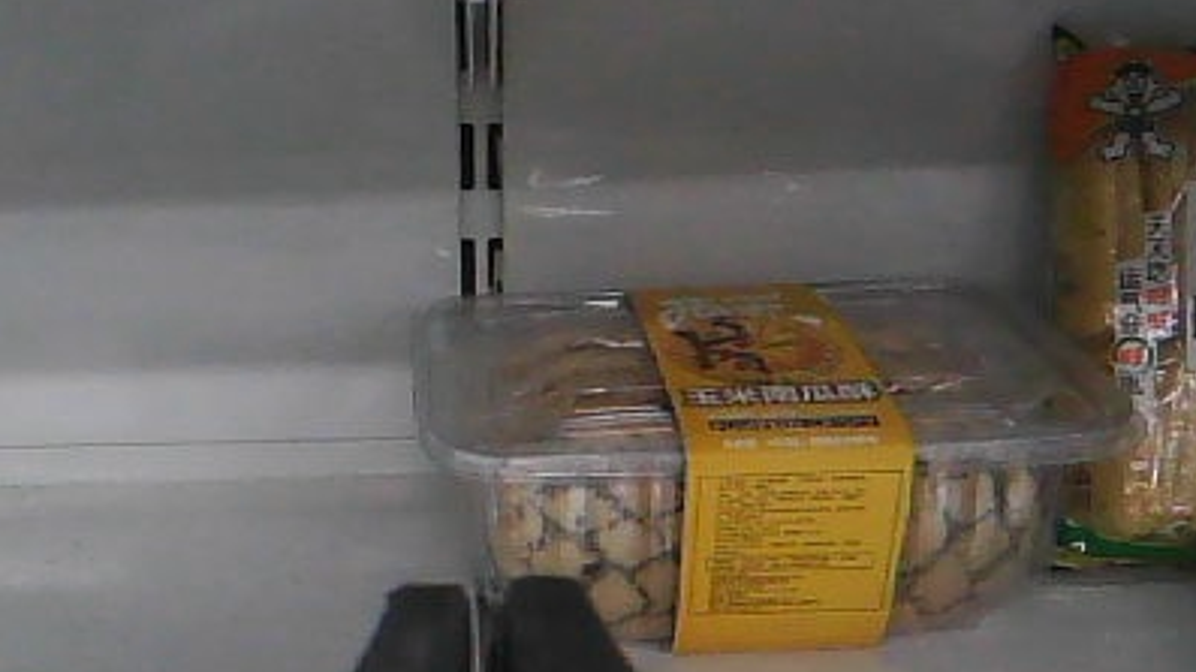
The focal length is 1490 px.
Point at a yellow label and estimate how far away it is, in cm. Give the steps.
Position in the image: (796, 435)
Edge pixels: (688, 475), (909, 448)
Size in the image = √((909 - 688)² + (475 - 448)²) = 223 px
True size ≈ 7.0 cm
Distance = focal length · true size / size in the image = 1490 · 7.0 / 223 = 46.8 cm
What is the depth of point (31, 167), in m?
0.61
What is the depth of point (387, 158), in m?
0.61
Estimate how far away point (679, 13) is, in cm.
58.8
